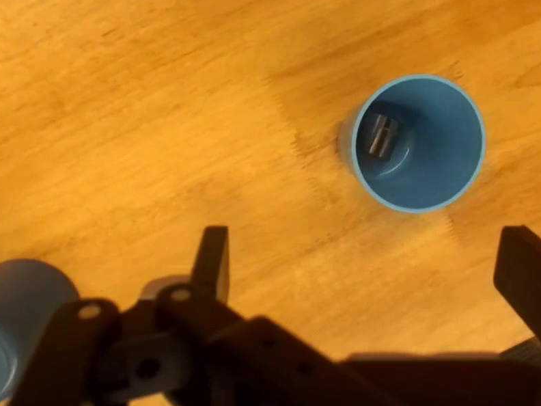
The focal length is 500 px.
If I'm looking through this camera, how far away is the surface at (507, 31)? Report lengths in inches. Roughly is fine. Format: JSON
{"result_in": 14}
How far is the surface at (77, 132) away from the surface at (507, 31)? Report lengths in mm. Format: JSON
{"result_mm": 311}
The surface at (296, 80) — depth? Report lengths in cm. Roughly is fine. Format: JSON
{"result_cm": 35}
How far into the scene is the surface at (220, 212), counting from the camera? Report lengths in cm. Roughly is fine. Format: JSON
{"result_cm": 36}
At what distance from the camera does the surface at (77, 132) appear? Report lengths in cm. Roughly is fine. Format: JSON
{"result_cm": 35}
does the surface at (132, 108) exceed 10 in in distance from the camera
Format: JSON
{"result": true}
